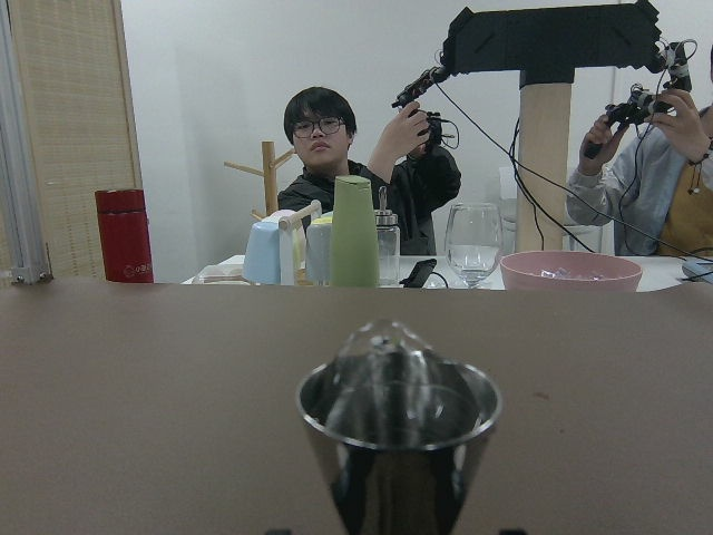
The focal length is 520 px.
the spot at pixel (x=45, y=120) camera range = 144.7 cm
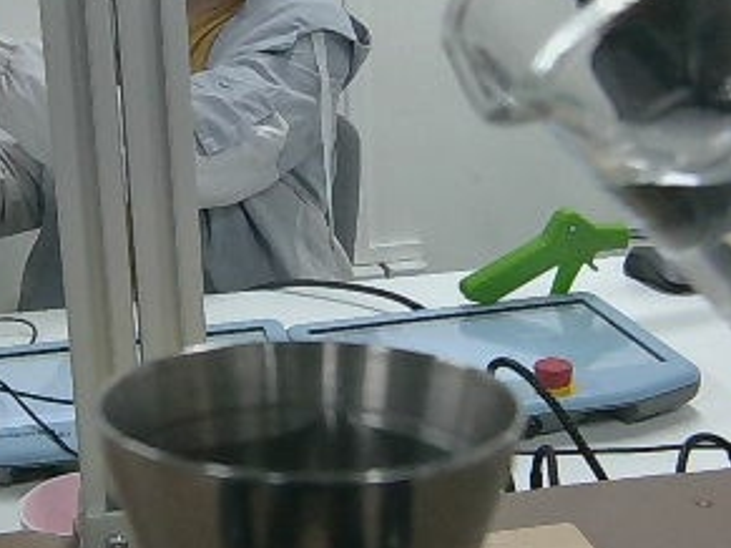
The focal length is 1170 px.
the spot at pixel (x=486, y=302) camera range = 111.3 cm
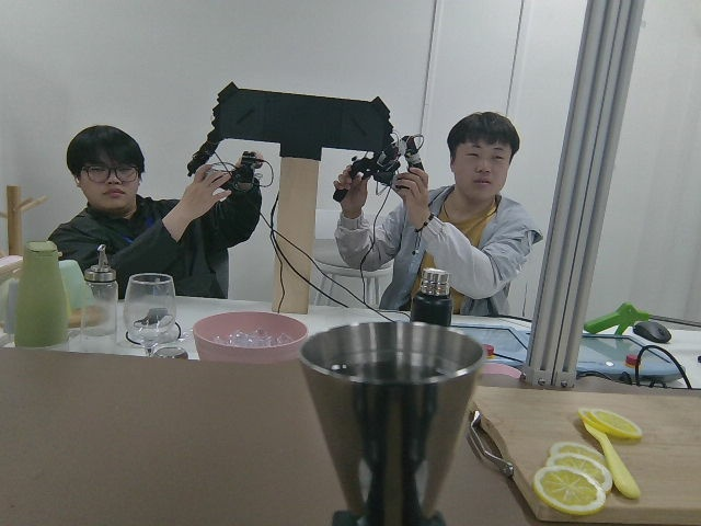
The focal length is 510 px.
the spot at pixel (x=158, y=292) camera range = 75.8 cm
